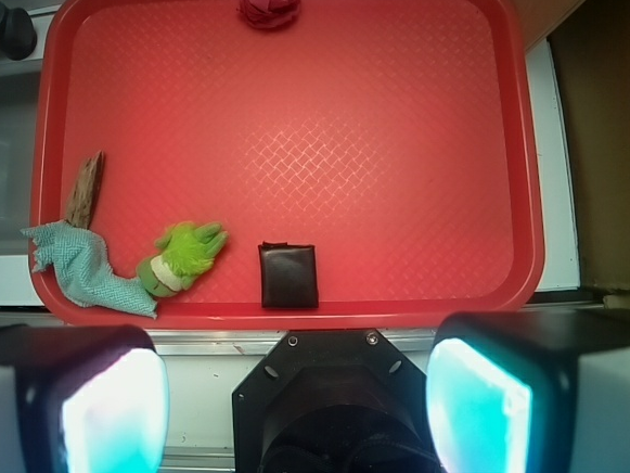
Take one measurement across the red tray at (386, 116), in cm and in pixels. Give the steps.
Real size ≈ 41.0 cm
Edges: (36, 153), (533, 145)
Size in pixels = √((533 − 36)² + (153 − 145)²) = 497 px
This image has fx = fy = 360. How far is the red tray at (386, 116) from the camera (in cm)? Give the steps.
Distance from the camera = focal length × real size ÷ size in pixels = 360 × 41.0 ÷ 497 = 29.7 cm
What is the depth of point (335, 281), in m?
0.286
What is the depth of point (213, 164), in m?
0.298
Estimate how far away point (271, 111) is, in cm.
30.1
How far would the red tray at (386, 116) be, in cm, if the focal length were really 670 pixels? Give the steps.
Distance from the camera = focal length × real size ÷ size in pixels = 670 × 41.0 ÷ 497 = 55.3 cm
